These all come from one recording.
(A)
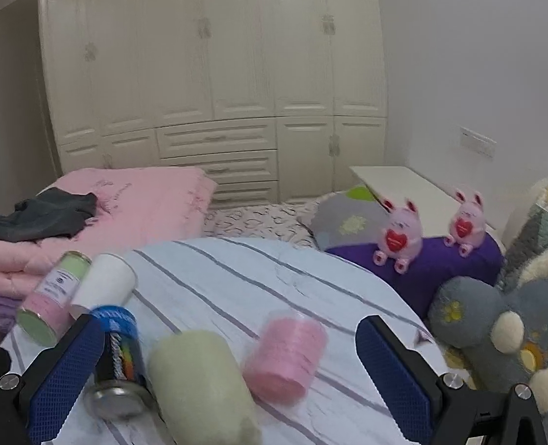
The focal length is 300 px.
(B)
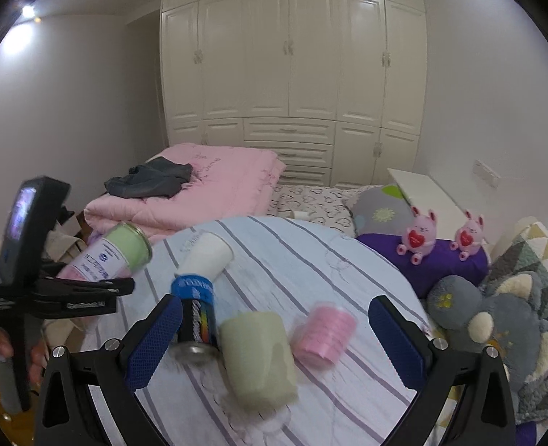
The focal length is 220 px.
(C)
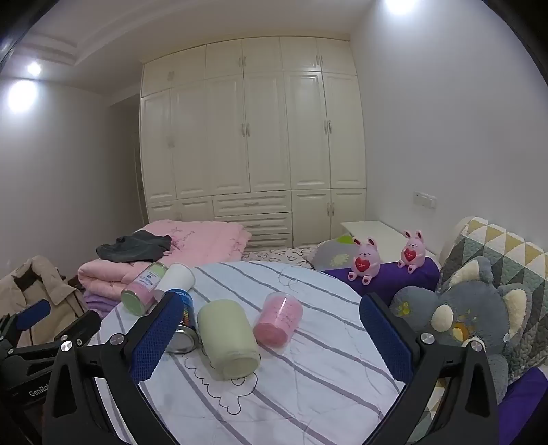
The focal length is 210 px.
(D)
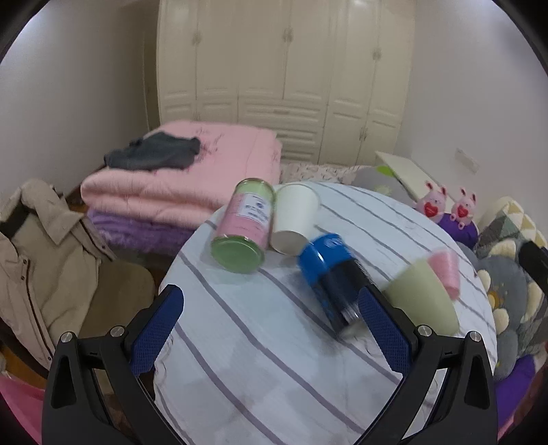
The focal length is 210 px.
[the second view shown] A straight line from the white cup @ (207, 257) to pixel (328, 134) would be 1.73 m long.
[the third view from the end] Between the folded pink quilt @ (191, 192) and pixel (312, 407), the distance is 0.95 m.
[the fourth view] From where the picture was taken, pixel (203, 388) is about 0.15 m away.
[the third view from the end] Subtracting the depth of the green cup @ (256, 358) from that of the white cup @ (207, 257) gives 0.14 m.
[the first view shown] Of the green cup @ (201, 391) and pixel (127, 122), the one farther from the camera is pixel (127, 122).
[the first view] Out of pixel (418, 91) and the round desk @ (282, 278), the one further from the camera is pixel (418, 91).
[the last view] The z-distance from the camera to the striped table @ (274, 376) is 0.16 m.
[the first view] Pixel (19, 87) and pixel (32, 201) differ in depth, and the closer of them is pixel (32, 201).
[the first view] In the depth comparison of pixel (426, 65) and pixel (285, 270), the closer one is pixel (285, 270).
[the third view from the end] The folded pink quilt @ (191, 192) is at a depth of 0.96 m.
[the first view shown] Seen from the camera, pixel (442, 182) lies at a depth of 1.38 m.
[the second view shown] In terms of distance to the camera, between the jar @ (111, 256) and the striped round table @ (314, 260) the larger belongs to the striped round table.
